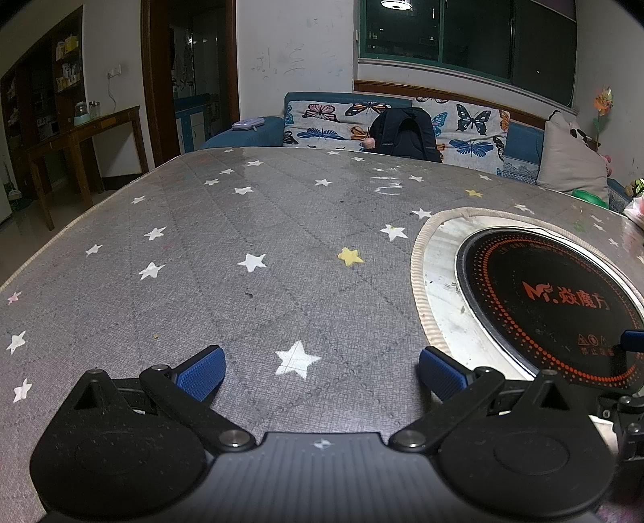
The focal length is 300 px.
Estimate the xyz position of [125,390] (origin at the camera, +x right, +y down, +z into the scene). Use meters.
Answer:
(-0.069, 0.039, 0.082)

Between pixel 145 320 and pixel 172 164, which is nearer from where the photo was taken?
pixel 145 320

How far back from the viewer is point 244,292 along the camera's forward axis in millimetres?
202

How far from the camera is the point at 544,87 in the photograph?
1.66 metres

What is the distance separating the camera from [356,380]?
0.490ft

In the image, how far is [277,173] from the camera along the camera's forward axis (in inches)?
15.73

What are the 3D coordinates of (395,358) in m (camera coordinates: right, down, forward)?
(0.040, 0.045, 0.161)

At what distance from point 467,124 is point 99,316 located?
178.3cm

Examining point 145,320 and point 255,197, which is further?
point 255,197

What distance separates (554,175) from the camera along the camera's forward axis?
1.32 m

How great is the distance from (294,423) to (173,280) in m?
0.15

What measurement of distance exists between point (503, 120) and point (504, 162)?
28.1cm

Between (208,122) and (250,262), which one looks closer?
(250,262)

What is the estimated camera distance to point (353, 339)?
0.563 ft

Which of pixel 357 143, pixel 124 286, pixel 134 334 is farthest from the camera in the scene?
pixel 357 143

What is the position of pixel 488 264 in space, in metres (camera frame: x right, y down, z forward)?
(0.149, -0.013, 0.241)

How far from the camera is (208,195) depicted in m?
0.34

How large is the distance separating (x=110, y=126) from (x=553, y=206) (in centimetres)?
248.0

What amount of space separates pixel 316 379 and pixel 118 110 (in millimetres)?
2788

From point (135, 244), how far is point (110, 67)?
2.66 meters

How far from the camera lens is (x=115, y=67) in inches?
59.92

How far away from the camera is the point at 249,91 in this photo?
5.494 ft

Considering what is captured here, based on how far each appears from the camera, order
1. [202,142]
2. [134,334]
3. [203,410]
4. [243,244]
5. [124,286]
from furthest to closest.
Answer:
[202,142]
[243,244]
[124,286]
[134,334]
[203,410]
